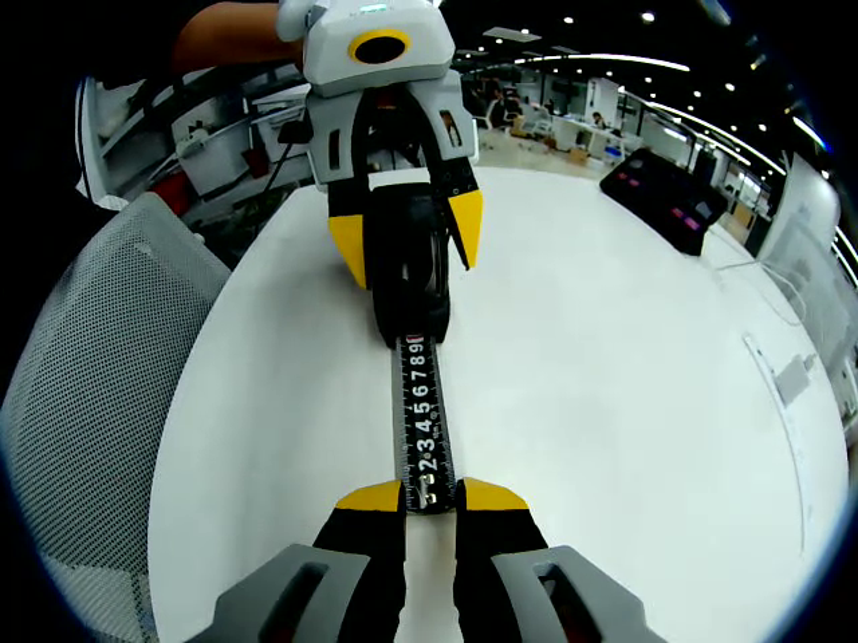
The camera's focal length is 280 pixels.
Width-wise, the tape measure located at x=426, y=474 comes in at 2 centimeters.
